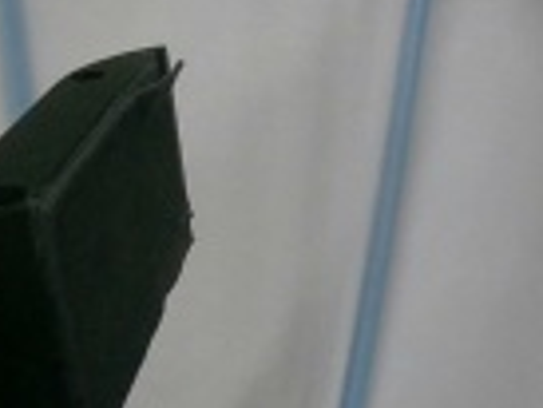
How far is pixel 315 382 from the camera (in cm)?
17.5

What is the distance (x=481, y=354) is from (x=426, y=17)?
84mm

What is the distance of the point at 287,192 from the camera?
0.189m

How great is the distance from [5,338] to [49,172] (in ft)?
0.051

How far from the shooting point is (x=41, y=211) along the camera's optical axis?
3.06 inches

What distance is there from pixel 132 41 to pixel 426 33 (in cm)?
6.9

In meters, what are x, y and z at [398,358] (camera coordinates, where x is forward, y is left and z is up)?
(0.177, -0.027, -0.032)

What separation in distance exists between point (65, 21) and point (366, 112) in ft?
0.231

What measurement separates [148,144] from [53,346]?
2.9 centimetres

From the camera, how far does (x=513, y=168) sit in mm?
195

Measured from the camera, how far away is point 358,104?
0.651 feet

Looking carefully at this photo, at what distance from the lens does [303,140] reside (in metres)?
0.194

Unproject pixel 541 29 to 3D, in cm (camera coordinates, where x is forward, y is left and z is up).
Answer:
(21.0, -6.8, 4.4)

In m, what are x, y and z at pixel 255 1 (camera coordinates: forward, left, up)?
(0.206, 0.003, 0.048)

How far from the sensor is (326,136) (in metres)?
0.195

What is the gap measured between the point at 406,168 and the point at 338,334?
42 millimetres

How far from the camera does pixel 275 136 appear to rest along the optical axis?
19.4 centimetres

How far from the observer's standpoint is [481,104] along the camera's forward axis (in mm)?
201
